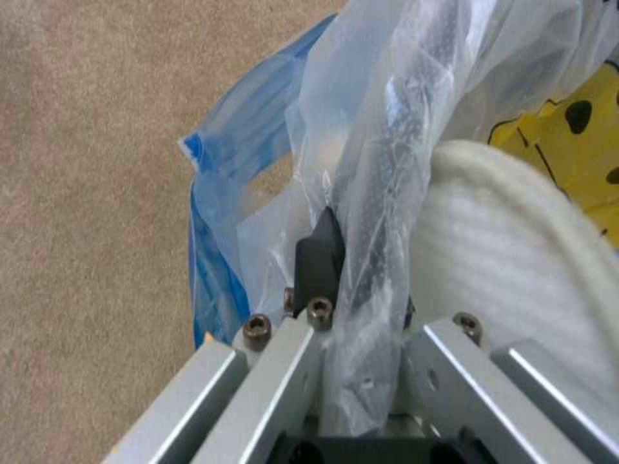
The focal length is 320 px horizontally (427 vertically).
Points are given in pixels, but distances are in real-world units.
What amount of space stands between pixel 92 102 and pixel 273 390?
0.443m

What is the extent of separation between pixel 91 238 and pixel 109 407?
145 mm

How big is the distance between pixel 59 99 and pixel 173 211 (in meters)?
0.166

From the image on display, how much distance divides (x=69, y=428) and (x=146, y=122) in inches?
10.97

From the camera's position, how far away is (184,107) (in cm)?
43.4

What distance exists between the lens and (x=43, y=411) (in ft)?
1.039

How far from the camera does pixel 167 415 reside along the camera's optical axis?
0.069 m

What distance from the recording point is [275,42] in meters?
0.512

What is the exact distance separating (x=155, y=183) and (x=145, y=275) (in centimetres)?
9.0

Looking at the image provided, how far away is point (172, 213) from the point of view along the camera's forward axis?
1.316 feet

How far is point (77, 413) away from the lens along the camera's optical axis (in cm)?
32.7

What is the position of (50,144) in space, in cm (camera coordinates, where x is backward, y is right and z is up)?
(-36.5, -30.6, 8.1)

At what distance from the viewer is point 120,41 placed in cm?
41.9

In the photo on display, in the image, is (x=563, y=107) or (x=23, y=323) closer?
(x=563, y=107)

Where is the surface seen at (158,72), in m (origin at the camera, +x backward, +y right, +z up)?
(-0.431, -0.209, 0.169)

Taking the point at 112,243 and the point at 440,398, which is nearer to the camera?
the point at 440,398

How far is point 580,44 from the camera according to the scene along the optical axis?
0.134 meters

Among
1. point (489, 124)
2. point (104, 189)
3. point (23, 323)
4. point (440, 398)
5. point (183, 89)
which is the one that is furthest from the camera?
point (183, 89)

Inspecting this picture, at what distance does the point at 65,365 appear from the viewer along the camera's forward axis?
33.0 cm

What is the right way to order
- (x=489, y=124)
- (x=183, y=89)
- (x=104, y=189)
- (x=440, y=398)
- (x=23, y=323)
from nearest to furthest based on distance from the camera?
(x=440, y=398) < (x=489, y=124) < (x=23, y=323) < (x=104, y=189) < (x=183, y=89)

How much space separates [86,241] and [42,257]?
1.64 inches

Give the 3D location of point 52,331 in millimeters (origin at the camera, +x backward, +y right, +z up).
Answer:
(-332, -276, -76)
